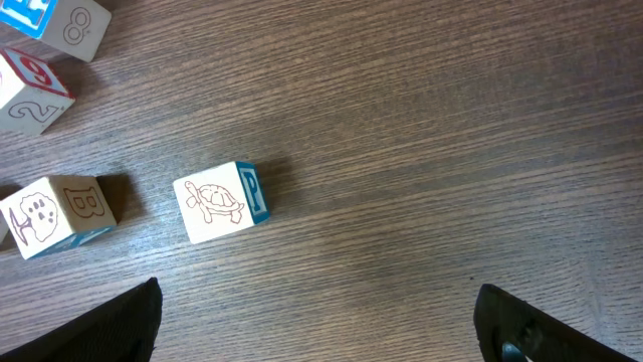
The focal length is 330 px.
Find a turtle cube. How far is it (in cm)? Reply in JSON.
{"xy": [219, 192], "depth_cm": 14.2}
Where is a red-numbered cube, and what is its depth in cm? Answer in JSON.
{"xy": [36, 99], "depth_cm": 16.2}
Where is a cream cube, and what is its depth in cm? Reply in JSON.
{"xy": [56, 212], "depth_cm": 15.0}
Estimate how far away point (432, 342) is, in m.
0.16
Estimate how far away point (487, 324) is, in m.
0.09
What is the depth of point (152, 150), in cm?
17.7
